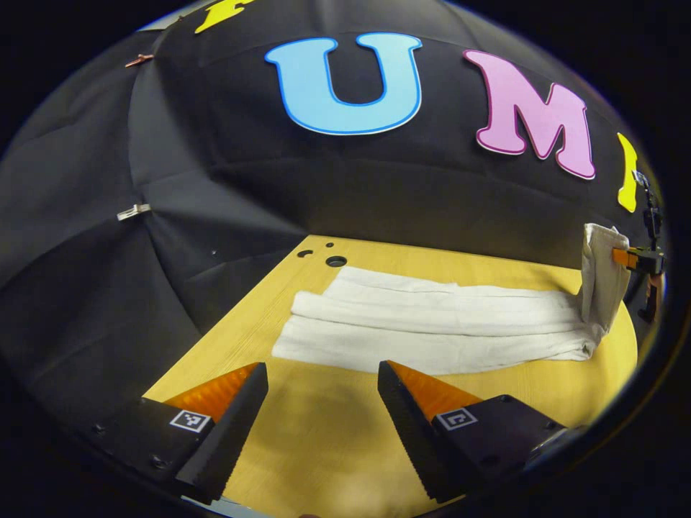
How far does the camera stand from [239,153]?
49.8cm

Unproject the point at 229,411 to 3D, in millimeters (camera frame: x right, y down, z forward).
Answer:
(-53, 84, 77)

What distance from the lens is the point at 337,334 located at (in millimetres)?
361

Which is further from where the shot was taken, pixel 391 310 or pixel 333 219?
pixel 333 219

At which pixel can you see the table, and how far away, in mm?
(307, 432), 203 mm

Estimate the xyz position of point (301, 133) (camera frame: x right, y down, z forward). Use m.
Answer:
(-0.090, -0.320, 0.439)

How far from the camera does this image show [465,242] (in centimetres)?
56.7

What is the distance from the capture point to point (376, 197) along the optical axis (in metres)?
0.541

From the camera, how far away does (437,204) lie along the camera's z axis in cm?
51.0

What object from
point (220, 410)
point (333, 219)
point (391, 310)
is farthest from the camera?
point (333, 219)

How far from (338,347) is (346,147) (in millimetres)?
447

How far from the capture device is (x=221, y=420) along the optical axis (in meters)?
0.067

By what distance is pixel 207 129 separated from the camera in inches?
17.55

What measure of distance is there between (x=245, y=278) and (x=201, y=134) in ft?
1.758

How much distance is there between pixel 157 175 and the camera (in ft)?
1.466

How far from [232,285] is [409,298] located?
557mm

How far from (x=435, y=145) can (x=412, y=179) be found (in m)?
0.107

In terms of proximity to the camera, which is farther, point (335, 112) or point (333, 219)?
point (333, 219)
